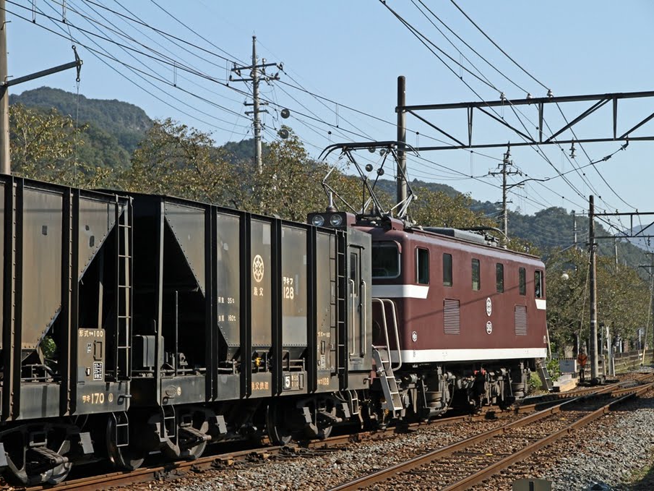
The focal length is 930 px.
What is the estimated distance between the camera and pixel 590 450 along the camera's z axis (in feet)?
52.5

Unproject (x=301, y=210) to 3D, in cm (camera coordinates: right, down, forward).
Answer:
(-80, -112, 2937)

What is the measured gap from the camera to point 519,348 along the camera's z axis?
23.5 meters

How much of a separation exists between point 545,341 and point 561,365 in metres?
17.0

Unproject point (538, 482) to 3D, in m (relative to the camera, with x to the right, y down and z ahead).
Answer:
(1.70, 1.90, 7.47)

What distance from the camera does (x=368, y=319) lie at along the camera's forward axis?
1681cm

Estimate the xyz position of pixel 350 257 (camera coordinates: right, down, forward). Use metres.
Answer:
(0.43, 0.22, 16.60)

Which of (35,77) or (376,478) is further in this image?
(35,77)

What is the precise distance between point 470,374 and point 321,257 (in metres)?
7.13

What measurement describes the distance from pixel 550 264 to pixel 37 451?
171 feet

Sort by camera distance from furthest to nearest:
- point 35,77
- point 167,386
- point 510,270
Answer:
1. point 510,270
2. point 35,77
3. point 167,386

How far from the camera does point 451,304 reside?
63.9 ft

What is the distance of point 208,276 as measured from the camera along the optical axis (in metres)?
12.5

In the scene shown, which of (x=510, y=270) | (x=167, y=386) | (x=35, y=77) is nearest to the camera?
(x=167, y=386)

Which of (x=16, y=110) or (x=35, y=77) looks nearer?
(x=35, y=77)

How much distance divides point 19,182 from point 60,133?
1515cm

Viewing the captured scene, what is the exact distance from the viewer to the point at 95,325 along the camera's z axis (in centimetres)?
1112

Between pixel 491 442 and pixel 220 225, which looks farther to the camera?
pixel 491 442

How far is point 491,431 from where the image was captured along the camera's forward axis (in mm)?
18105

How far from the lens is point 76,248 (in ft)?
33.8

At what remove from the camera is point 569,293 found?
58.7 meters

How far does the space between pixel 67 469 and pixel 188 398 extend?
1918 mm

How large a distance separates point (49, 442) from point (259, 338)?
3796 millimetres
